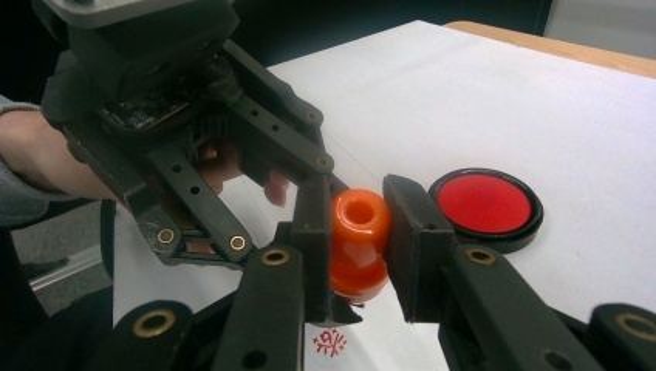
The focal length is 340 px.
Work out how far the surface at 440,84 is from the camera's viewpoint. That's 14.8 inches.
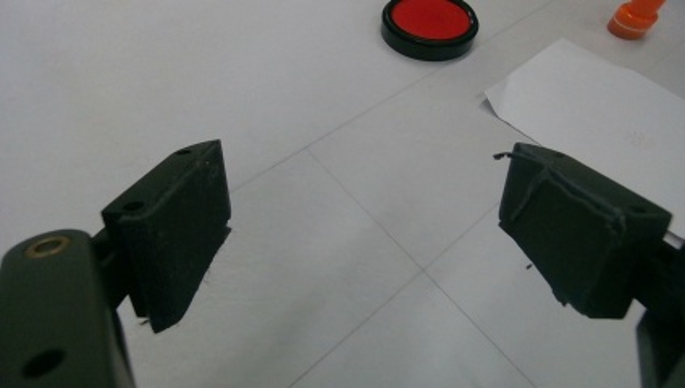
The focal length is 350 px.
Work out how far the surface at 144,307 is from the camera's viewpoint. That's 2.8 inches.
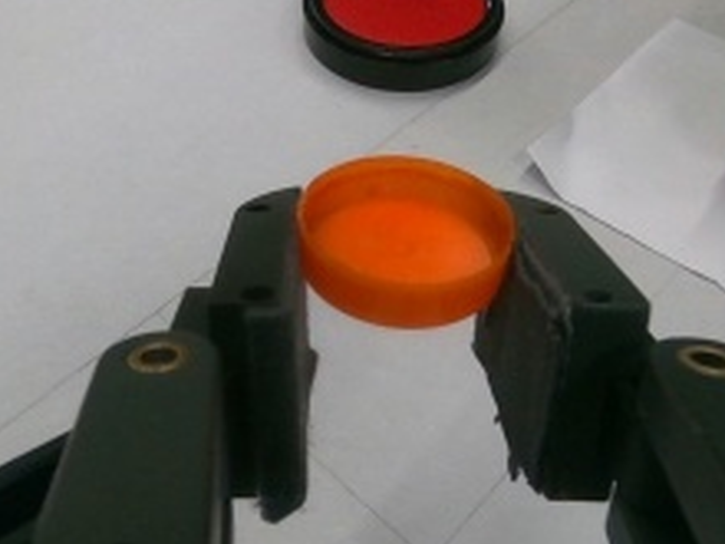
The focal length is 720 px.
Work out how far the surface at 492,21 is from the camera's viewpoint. That's 9.6 inches.
